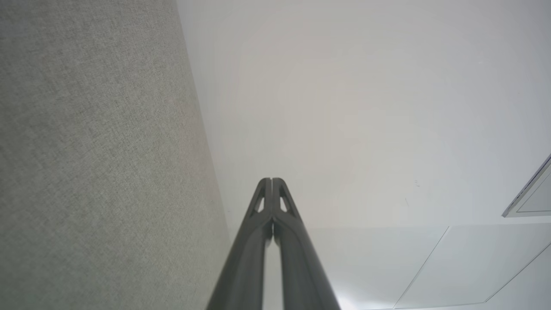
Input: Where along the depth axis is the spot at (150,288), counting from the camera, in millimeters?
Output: 207 mm
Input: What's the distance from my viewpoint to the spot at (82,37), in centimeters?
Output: 13.9 cm
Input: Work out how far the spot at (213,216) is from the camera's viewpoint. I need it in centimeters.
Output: 43.2 cm
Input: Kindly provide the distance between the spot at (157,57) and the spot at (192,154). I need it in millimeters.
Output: 145 mm
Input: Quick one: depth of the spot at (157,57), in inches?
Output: 9.2 in
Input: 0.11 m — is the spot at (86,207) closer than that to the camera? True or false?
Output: false
